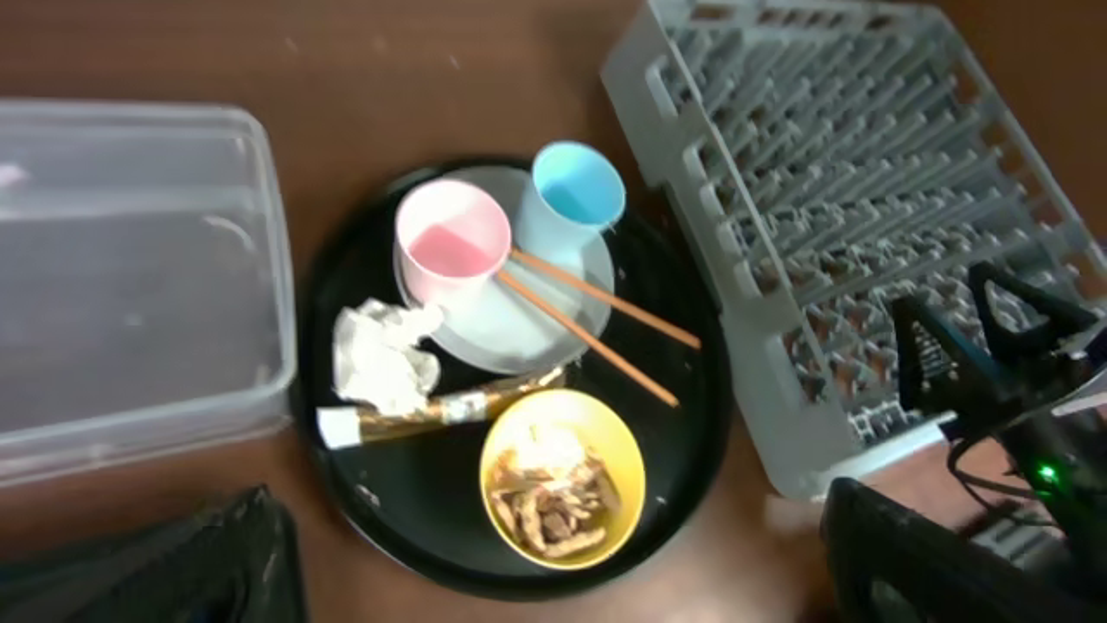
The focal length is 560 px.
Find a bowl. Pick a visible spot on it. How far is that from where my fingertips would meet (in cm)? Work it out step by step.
Where the fingertips would meet: at (549, 512), depth ≈ 9.5 cm
Bowl: at (563, 407), depth ≈ 42.0 cm
Forward = object depth − fingertip depth = 42.0 − 9.5 = 32.5 cm
Right of the fingertips ≈ 0.7 cm
Down from the fingertips ≈ 3.7 cm
Total distance = √(forward² + right² + down²) = √(32.5² + 0.7² + 3.7²) = 32.7 cm
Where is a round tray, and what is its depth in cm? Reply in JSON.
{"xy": [402, 481], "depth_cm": 39.3}
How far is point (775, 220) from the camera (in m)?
0.615
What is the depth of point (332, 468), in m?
0.372
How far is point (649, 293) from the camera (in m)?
0.528
